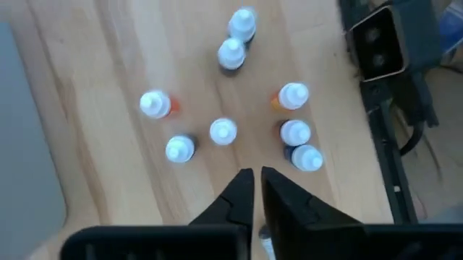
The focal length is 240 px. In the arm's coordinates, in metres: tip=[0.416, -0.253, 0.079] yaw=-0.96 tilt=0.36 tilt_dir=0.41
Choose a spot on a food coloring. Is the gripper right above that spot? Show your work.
Food coloring: pixel (222, 130)
Spot straight below the gripper: (238, 156)
Gap right in the image ≈ -0.014 m
Gap up in the image ≈ 0.020 m
Image right, in the arm's axes = (cos(yaw), sin(yaw)) = (cos(-0.96), sin(-0.96)) = (0.574, -0.819)
Image up, in the arm's axes = (-sin(yaw), cos(yaw)) = (0.819, 0.574)
Move = gap right × image right + gap up × image up = -0.014 × (0.574, -0.819) + 0.020 × (0.819, 0.574) = (0.008, 0.023) m
Goal = tip + move = (0.416, -0.253) + (0.008, 0.023) = (0.424, -0.230) m
Distance to move = √(0.008² + 0.023²) = 0.024 m
Lined up (within 0.02 m)? 0.024 ≥ 0.02, so no
